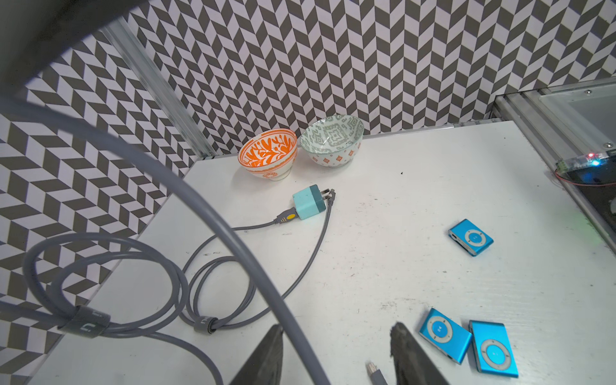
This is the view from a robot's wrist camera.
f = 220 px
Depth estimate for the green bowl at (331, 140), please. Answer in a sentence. The green bowl at (331, 140) appears at a camera distance of 432 mm.
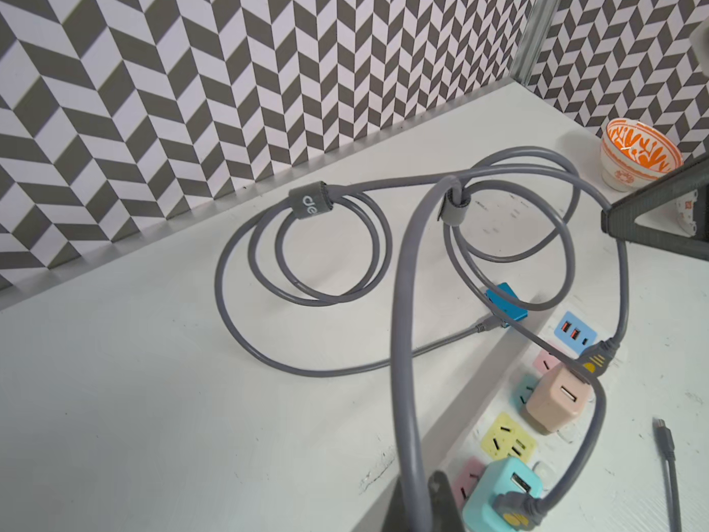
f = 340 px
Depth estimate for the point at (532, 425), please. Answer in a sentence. The point at (532, 425) appears at a camera distance of 261 mm.
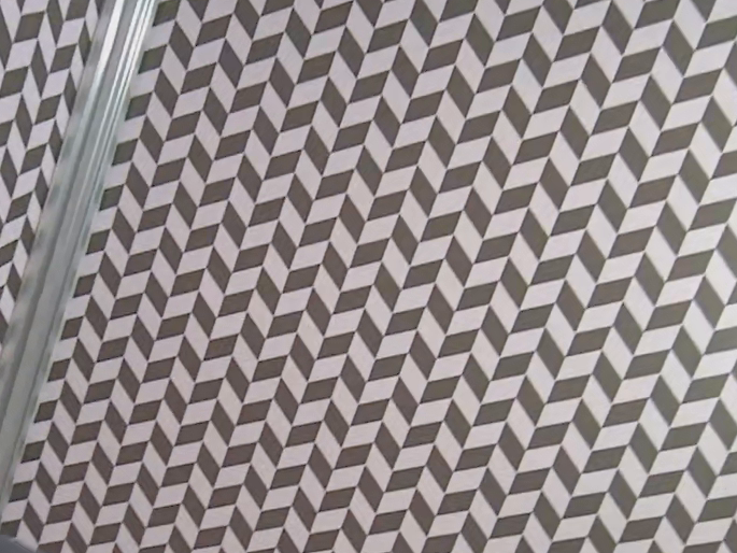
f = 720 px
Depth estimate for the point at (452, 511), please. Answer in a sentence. The point at (452, 511) appears at a camera distance of 603 mm.
